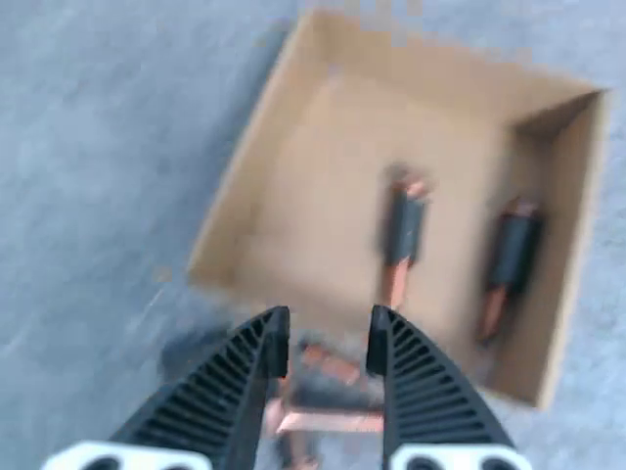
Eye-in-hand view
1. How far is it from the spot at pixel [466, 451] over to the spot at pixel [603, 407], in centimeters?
18.8 centimeters
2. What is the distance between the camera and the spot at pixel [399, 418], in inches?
3.4 inches
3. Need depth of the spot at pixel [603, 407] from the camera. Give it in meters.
0.217 meters
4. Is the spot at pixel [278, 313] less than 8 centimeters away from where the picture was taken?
no
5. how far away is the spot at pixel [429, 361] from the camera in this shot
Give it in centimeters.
10.3 centimeters
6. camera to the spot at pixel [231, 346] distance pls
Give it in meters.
0.102 meters
